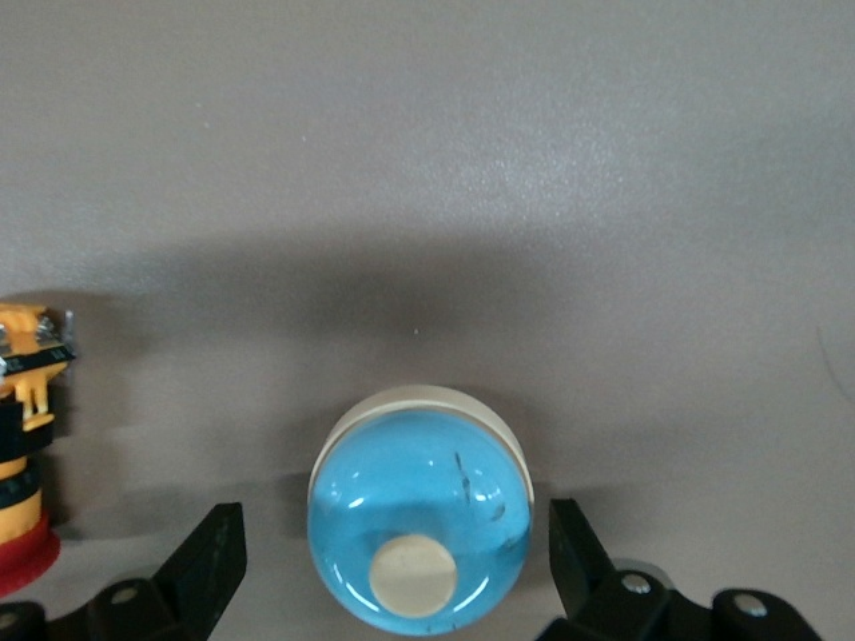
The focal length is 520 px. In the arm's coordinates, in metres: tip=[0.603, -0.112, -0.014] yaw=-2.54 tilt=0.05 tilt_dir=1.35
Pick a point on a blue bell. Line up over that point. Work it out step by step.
Blue bell: at (421, 521)
Where the gripper would land: (396, 510)
Offset right in the picture ~ 0.010 m
Offset up in the picture ~ 0.020 m, ignoring height (the point only appears below the landing spot because of the viewpoint)
Picture right, in the arm's axes = (cos(yaw), sin(yaw)) = (cos(-2.54), sin(-2.54)) = (-0.824, -0.566)
Picture up, in the arm's axes = (-sin(yaw), cos(yaw)) = (0.566, -0.824)
Move = offset right * picture right + offset up * picture up = 0.010 * (-0.824, -0.566) + 0.020 * (0.566, -0.824) = (0.003, -0.022) m
New position = tip + move = (0.603, -0.112) + (0.003, -0.022) = (0.606, -0.134) m
Length of the move = sqrt(0.003**2 + (-0.022)**2) = 0.022 m
Lined up before the move (within 0.02 m)? 0.022 >= 0.02, so no
